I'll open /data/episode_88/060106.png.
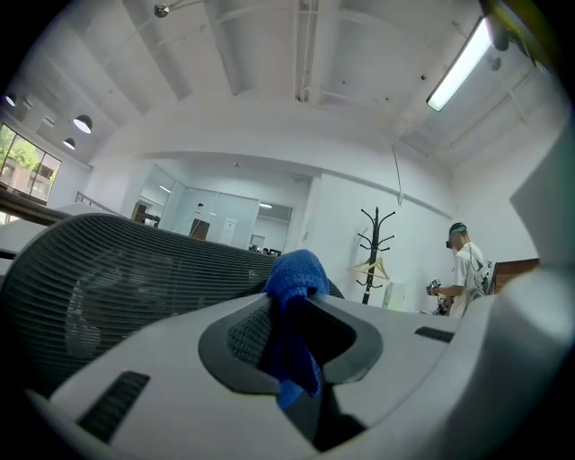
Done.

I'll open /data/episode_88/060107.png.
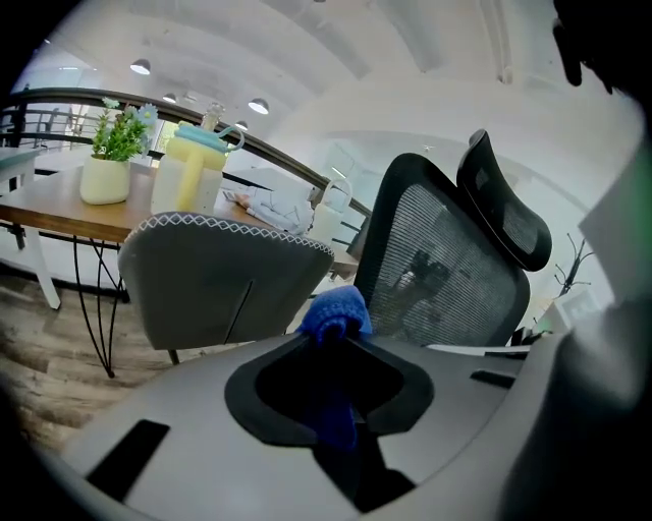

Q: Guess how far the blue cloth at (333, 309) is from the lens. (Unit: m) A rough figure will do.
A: That's 0.1 m.
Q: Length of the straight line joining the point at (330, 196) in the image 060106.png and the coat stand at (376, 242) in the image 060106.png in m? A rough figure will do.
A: Just about 0.7 m.
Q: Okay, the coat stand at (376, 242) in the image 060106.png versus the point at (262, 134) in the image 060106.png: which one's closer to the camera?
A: The coat stand at (376, 242) in the image 060106.png, I think.
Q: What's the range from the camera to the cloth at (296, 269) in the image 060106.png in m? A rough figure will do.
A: Looks like 0.1 m.
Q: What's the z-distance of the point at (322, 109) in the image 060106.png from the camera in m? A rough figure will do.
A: Around 1.6 m.
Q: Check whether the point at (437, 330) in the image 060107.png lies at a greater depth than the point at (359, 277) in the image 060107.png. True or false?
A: true
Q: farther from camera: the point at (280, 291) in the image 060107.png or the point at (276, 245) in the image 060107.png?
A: The point at (280, 291) in the image 060107.png is further.
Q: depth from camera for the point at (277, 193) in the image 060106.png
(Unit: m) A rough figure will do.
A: Maybe 3.3 m.
